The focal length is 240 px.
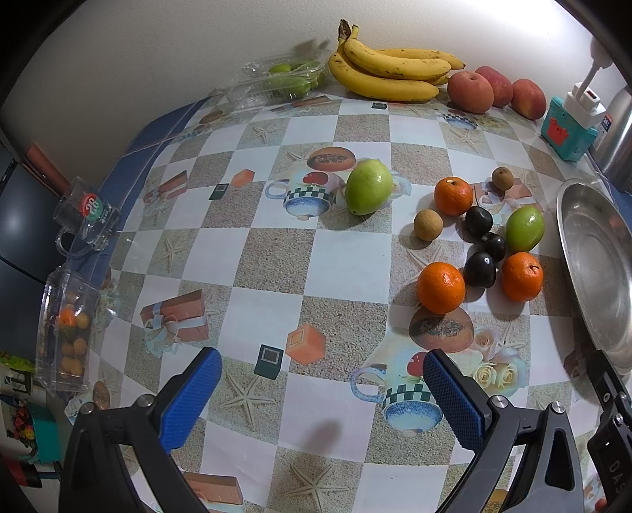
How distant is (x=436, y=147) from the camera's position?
0.745ft

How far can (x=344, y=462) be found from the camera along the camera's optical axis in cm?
14.1

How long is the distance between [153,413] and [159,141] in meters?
0.552

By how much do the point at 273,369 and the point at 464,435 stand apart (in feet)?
0.474

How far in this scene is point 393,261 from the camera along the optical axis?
0.632 ft

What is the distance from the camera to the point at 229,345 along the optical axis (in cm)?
18.9

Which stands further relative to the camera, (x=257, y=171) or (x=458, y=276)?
(x=257, y=171)

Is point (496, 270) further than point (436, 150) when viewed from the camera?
No

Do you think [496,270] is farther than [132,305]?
No

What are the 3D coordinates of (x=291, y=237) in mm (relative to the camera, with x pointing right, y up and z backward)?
(-26, 37, -218)

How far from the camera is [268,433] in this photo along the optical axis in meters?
0.158

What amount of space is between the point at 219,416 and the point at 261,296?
0.113m

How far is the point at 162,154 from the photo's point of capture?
0.324 m

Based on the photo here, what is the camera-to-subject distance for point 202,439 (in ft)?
0.528

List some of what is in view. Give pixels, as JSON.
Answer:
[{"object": "glass mug", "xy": [88, 213]}]

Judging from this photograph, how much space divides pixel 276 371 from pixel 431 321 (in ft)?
0.411

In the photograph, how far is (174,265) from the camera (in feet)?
0.765

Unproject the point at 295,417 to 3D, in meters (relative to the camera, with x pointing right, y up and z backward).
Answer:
(-0.018, -0.105, -0.159)
